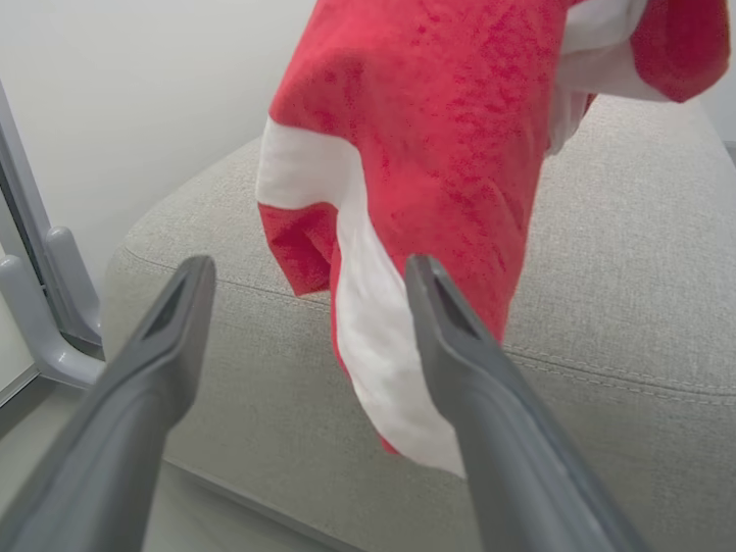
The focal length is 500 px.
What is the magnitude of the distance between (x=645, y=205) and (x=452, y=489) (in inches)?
9.95

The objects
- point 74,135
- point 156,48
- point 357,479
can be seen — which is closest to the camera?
point 357,479

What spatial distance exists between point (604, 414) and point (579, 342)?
0.135ft

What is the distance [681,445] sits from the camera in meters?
0.284

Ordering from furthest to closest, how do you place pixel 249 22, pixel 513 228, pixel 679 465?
pixel 249 22, pixel 679 465, pixel 513 228

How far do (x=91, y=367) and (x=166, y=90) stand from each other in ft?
1.503

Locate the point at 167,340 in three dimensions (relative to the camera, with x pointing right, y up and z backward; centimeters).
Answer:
(-3.3, -1.1, -8.1)

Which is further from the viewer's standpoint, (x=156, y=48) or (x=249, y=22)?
(x=249, y=22)

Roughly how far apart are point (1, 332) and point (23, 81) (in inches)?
12.67

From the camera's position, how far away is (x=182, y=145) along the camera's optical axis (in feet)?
2.816

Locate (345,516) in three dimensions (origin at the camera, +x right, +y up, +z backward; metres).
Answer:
(-0.018, -0.192, -0.416)

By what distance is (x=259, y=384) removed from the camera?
378 mm

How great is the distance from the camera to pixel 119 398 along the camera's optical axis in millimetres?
70

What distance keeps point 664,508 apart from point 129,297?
0.404m

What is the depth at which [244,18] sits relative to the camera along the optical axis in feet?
3.112

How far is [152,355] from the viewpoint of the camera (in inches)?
3.06

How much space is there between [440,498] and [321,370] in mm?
117

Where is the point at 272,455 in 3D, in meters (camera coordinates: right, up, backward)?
(-0.077, -0.145, -0.415)

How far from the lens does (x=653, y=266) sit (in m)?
0.337

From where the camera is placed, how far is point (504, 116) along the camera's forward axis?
0.437 feet

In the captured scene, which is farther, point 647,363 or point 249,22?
point 249,22

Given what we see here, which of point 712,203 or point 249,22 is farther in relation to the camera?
point 249,22

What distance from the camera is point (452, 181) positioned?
0.135m
